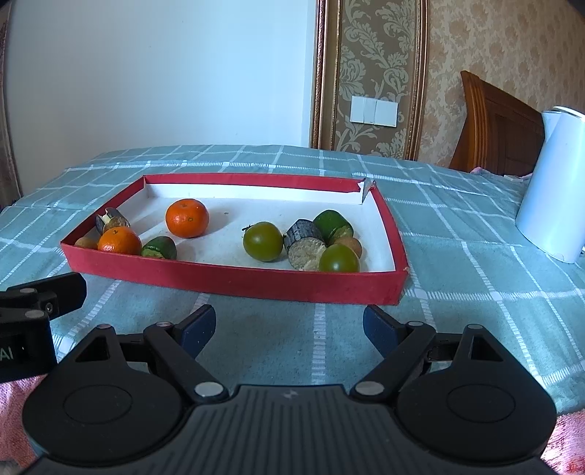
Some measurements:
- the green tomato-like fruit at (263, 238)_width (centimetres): 3.4
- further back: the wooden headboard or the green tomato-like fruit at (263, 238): wooden headboard
